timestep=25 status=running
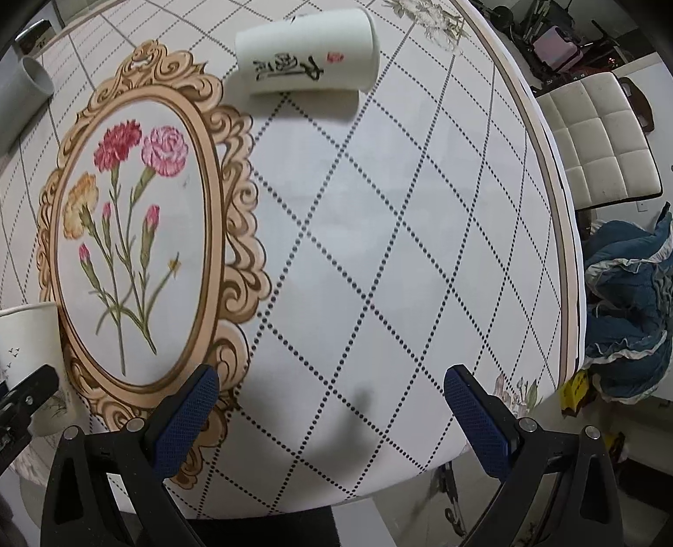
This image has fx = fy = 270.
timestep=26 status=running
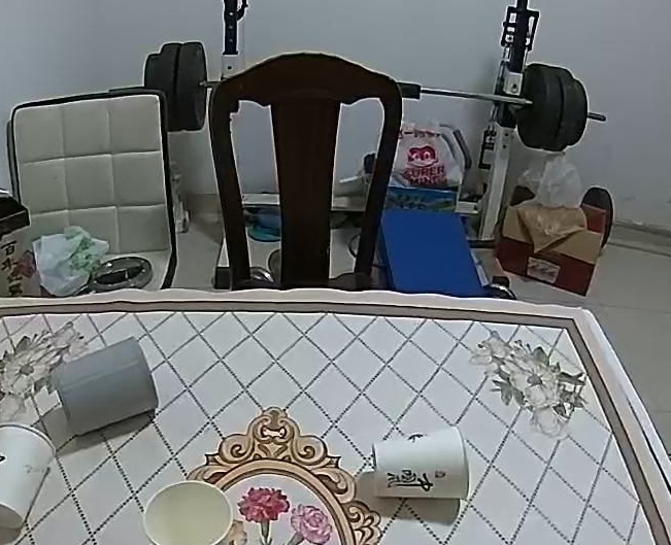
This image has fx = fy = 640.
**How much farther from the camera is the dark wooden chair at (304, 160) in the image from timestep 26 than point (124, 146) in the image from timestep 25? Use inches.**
51.0 inches

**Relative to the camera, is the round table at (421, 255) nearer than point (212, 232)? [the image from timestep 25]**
no

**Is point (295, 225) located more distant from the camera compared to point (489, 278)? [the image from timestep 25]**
no

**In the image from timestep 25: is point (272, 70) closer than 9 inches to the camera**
yes

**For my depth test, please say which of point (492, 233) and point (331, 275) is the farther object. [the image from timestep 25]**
point (492, 233)

